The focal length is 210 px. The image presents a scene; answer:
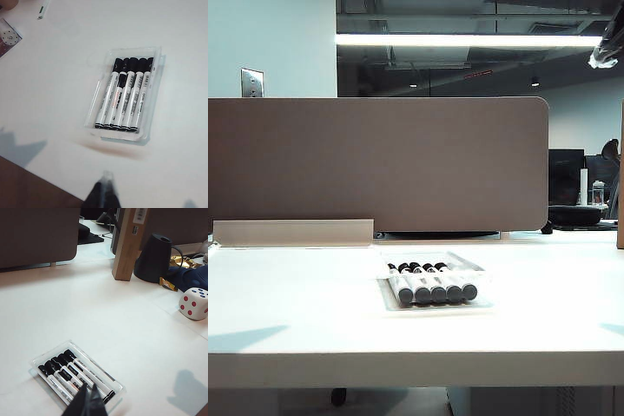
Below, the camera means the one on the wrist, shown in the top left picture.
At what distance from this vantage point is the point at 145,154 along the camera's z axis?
0.314m

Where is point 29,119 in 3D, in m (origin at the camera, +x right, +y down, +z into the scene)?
(-0.148, 0.032, 0.446)

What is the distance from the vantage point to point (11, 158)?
415 mm

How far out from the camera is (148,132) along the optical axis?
32.8 centimetres

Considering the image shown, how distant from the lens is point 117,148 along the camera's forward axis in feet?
1.107

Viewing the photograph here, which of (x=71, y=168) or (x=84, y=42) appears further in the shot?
(x=84, y=42)

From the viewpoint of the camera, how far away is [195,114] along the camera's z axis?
311 mm

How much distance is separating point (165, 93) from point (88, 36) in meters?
0.250

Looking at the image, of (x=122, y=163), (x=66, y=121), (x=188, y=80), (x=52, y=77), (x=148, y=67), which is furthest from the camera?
(x=52, y=77)

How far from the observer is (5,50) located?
0.602m

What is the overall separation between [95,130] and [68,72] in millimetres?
187

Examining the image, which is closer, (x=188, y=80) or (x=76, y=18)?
(x=188, y=80)

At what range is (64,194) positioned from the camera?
0.335m

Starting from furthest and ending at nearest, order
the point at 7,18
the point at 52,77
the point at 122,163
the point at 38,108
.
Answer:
the point at 7,18
the point at 52,77
the point at 38,108
the point at 122,163

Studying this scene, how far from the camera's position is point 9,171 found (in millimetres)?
401

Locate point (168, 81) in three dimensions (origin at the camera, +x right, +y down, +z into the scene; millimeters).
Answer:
(109, -38, 358)

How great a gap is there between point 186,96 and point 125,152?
130 mm

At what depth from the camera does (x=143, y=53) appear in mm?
381

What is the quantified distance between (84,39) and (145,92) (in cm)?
23.3

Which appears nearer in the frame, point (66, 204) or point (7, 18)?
point (66, 204)

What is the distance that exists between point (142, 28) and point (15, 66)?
323 millimetres

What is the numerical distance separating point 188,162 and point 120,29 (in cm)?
31.8

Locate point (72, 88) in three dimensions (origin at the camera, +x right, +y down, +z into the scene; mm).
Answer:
(-64, -33, 443)
